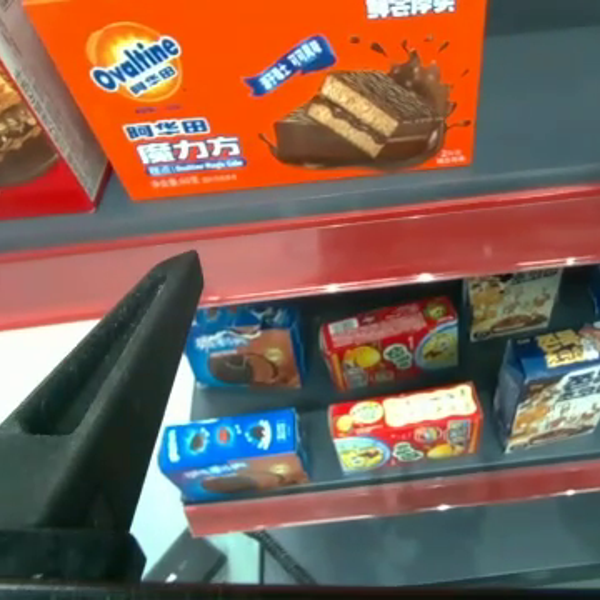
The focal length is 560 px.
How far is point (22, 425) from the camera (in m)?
0.080
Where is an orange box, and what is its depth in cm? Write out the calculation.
Position in the image: (279, 92)
Edges: (77, 100), (477, 100)
Apparent span = 477 - 77 = 400 px
Physical span ≈ 17.2 cm
Distance from the camera = focal length × physical span / apparent span = 560 × 17.2 / 400 = 24.1 cm
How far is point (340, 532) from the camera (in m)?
0.996
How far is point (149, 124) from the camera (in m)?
0.244
